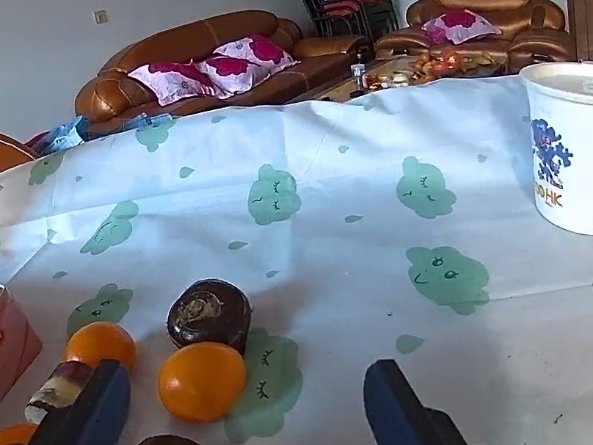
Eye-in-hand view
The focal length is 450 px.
Prompt: Up or down in the image: which way must the white mug move to reach the large orange at (200,378)?
Response: down

Prompt: To get to the large orange at (200,378) in this view, which way must the white mug slide, left or right?
Response: left

Prompt: width of the large orange at (200,378) less than 2 cm?
Response: no

